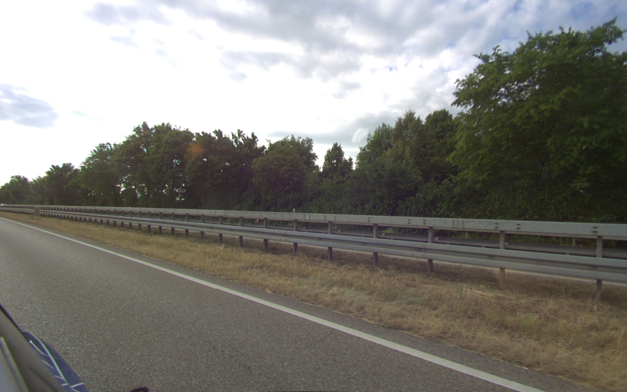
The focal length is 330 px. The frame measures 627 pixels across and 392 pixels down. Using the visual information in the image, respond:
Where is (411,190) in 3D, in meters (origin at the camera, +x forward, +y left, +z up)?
(21.29, -6.75, 0.29)

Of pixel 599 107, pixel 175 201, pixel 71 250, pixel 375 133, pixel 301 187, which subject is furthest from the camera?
pixel 375 133

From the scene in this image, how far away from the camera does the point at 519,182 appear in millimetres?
16776

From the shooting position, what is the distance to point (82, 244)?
37.3 ft

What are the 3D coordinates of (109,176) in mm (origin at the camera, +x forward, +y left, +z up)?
(53810, 32831, 2922)

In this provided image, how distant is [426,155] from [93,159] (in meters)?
51.0

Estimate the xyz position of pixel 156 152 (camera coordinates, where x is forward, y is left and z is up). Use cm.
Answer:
(4100, 1915, 525)

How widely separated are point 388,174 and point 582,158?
10.0m

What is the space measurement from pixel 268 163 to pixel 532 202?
23411mm

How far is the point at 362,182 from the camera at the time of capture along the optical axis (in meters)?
24.6

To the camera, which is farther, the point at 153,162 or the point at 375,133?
the point at 375,133

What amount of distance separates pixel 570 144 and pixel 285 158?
19312mm

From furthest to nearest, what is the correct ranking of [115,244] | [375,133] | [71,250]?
[375,133] → [115,244] → [71,250]

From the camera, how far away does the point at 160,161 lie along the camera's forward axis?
3799 cm

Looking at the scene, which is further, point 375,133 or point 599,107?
point 375,133

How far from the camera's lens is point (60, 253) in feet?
31.0

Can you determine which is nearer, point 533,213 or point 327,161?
point 533,213

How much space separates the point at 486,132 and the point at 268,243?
1310 centimetres

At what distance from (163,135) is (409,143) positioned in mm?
30354

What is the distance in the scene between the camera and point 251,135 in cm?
3331

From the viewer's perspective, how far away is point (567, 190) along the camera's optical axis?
50.5ft

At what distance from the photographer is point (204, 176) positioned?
33349 mm

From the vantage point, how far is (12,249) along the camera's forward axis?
34.7 ft
